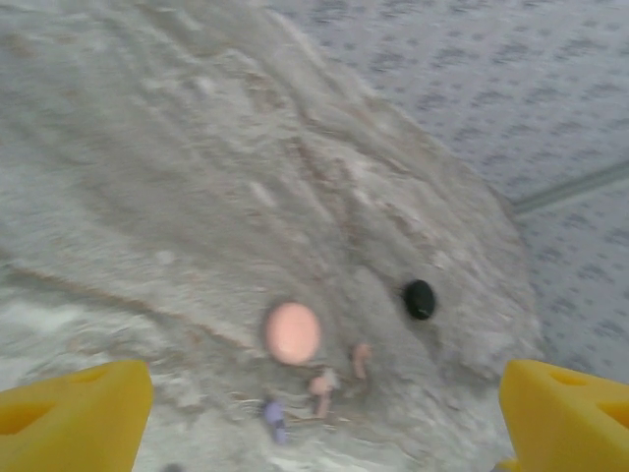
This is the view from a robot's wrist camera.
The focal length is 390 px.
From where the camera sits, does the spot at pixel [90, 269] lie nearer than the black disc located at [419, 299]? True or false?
true
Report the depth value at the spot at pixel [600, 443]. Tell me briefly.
Around 2.4 inches.
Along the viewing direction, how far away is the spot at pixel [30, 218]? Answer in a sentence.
I'd estimate 8.9 inches.
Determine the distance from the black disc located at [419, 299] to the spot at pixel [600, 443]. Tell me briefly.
About 15.8 inches apart.
